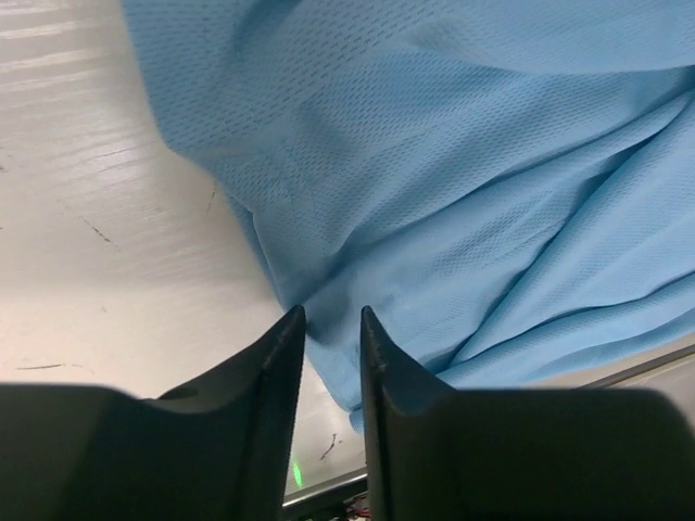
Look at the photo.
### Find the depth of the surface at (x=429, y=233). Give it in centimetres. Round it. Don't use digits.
seventeen centimetres

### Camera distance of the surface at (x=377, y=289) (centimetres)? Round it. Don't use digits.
eighteen centimetres

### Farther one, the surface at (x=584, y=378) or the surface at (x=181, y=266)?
the surface at (x=584, y=378)

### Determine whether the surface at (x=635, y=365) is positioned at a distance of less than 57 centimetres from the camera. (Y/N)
Y

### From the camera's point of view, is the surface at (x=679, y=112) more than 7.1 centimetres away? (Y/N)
Y

